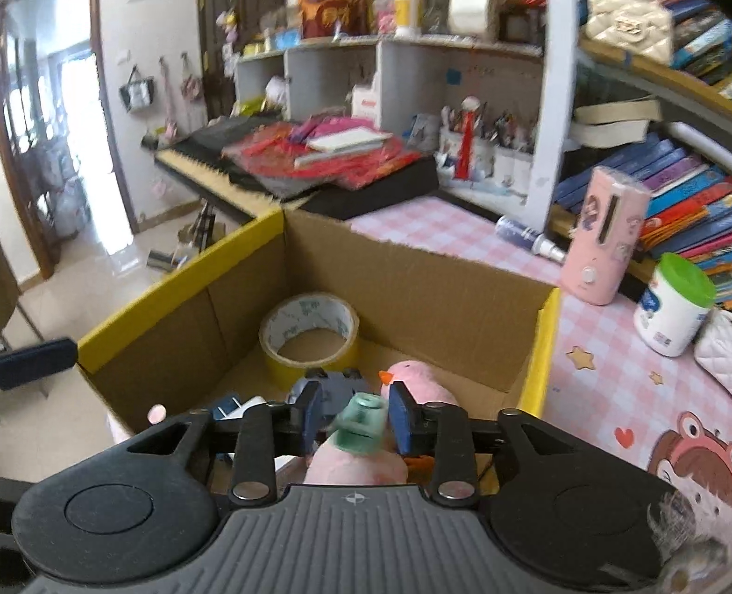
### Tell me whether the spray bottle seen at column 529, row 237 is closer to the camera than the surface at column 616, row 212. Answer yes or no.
no

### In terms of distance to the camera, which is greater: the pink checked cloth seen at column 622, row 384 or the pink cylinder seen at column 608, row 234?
That's the pink cylinder.

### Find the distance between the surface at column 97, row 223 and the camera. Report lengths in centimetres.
223.1 centimetres.

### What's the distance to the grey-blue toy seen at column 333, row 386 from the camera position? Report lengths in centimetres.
About 24.5 centimetres from the camera.

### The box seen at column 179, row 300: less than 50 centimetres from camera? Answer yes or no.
yes

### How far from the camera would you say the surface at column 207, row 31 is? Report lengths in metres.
Roughly 1.657 metres from the viewpoint.

